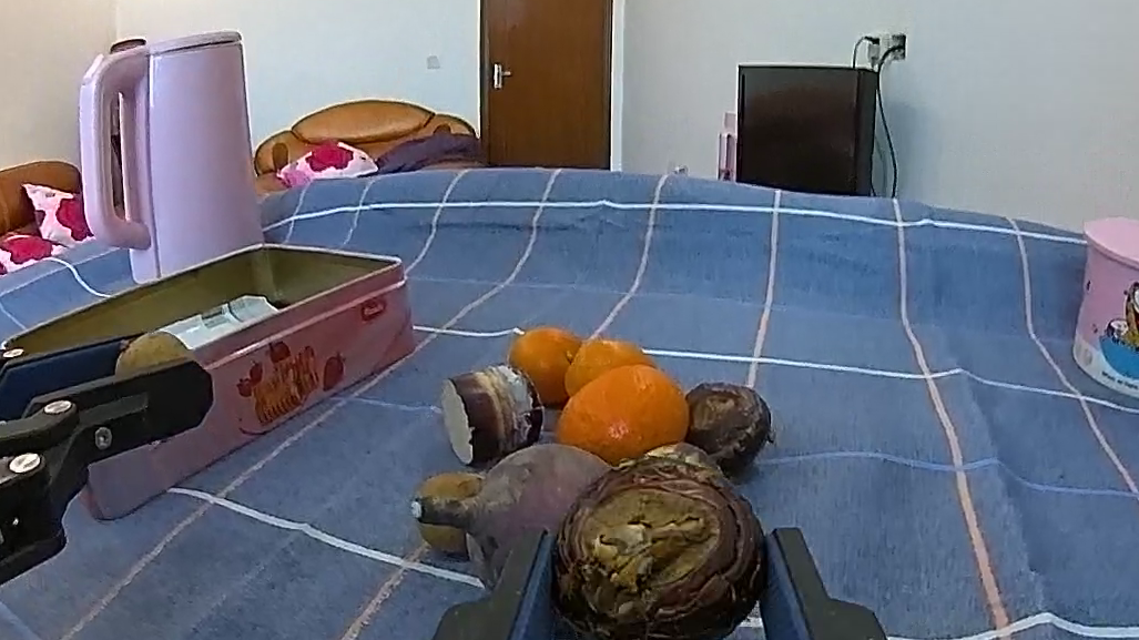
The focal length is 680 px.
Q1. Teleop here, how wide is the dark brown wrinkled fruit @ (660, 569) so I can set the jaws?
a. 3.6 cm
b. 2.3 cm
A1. a. 3.6 cm

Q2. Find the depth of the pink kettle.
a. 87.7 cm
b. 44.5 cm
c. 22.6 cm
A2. b. 44.5 cm

